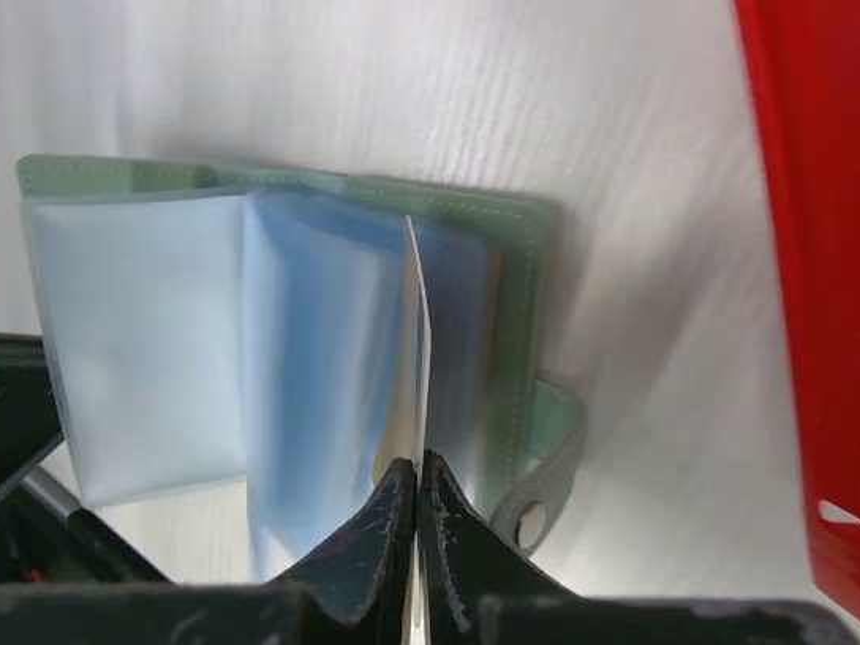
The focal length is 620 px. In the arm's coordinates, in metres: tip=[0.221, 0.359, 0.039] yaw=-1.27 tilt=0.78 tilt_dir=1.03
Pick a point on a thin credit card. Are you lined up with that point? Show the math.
Thin credit card: at (414, 356)
Going straight down, the gripper lands at: (452, 447)
Error right in the image ≈ -0.004 m
Error up in the image ≈ 0.027 m
Image right, in the arm's axes = (cos(yaw), sin(yaw)) = (cos(-1.27), sin(-1.27)) = (0.296, -0.955)
Image up, in the arm's axes = (-sin(yaw), cos(yaw)) = (0.955, 0.296)
Move = error right · image right + error up · image up = -0.004 · (0.296, -0.955) + 0.027 · (0.955, 0.296) = (0.025, 0.012) m
Target = tip + move = (0.221, 0.359) + (0.025, 0.012) = (0.246, 0.371) m
Distance to move = √(0.025² + 0.012²) = 0.028 m
Lined up (within 0.02 m)? 0.028 ≥ 0.02, so no
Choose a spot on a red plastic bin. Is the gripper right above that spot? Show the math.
Red plastic bin: at (856, 285)
Going straight down, the gripper lands at: (452, 447)
Error right in the image ≈ 0.079 m
Error up in the image ≈ 0.054 m
Image right, in the arm's axes = (cos(yaw), sin(yaw)) = (cos(-1.27), sin(-1.27)) = (0.296, -0.955)
Image up, in the arm's axes = (-sin(yaw), cos(yaw)) = (0.955, 0.296)
Move = error right · image right + error up · image up = 0.079 · (0.296, -0.955) + 0.054 · (0.955, 0.296) = (0.075, -0.059) m
Target = tip + move = (0.221, 0.359) + (0.075, -0.059) = (0.296, 0.300) m
Distance to move = √(0.075² + (-0.059)²) = 0.095 m
Lined up (within 0.02 m)? 0.095 ≥ 0.02, so no
